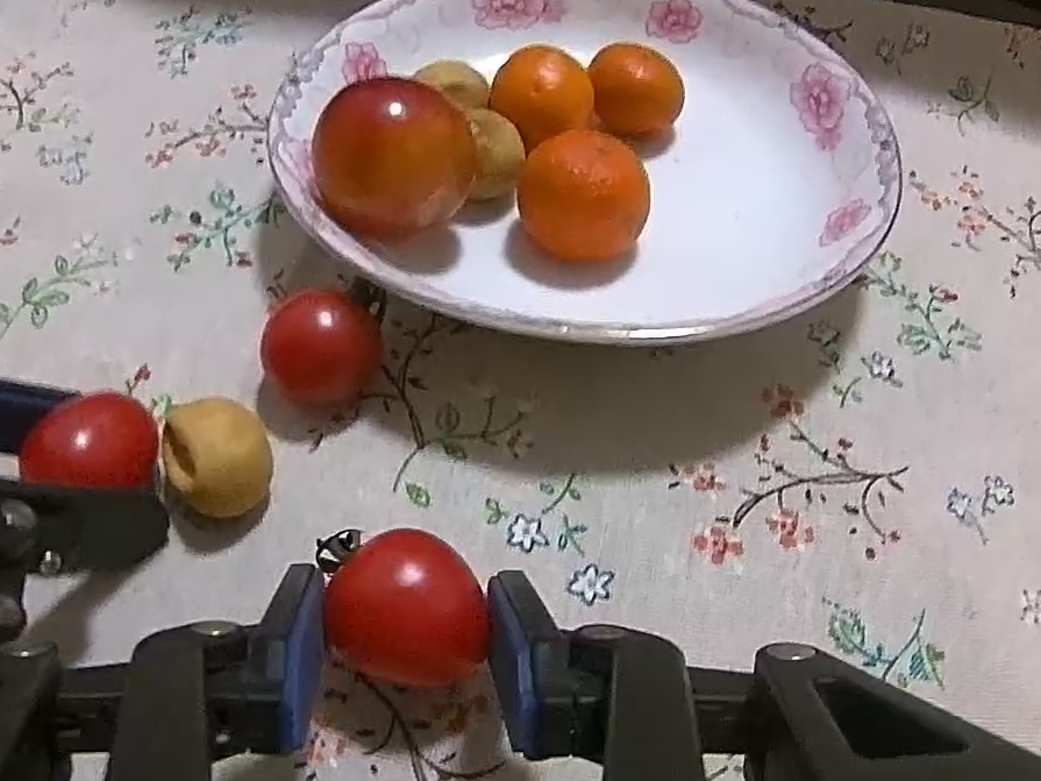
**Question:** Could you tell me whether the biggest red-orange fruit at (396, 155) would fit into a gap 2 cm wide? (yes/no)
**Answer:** No.

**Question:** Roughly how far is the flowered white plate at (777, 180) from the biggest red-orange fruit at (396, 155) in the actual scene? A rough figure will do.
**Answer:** 12 cm.

